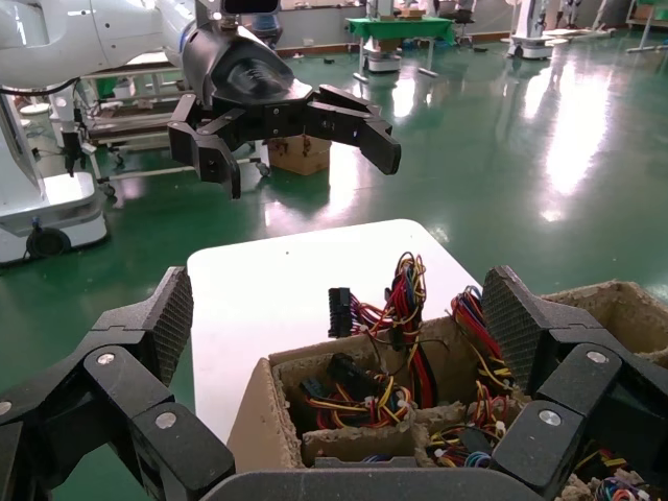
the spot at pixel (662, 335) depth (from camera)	46 cm
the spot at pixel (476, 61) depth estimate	600 cm
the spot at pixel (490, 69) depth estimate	552 cm
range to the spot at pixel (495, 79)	513 cm
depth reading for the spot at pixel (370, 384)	39 cm
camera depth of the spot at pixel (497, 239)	234 cm
